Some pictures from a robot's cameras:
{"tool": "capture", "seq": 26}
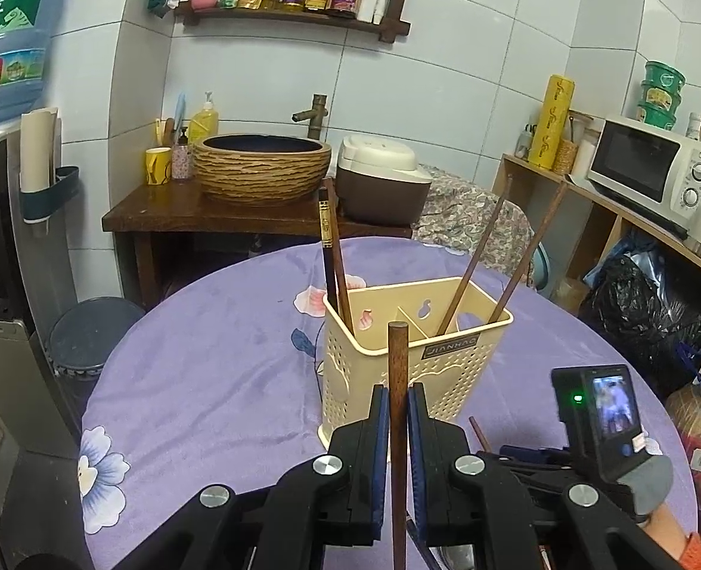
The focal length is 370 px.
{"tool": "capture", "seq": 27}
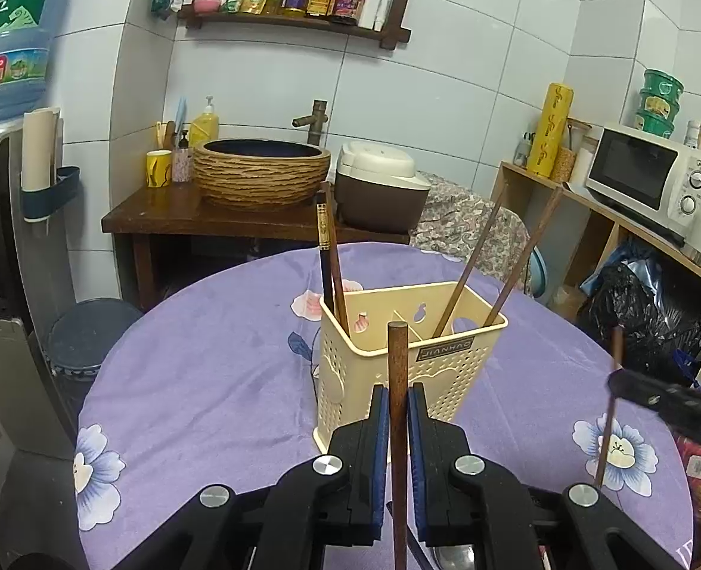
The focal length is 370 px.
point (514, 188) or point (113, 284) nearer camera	Point (113, 284)
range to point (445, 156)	1287 millimeters
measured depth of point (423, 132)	1230 millimeters
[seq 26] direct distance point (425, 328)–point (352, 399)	113 millimeters
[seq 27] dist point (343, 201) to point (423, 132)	583 millimeters
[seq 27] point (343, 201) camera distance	861 millimeters
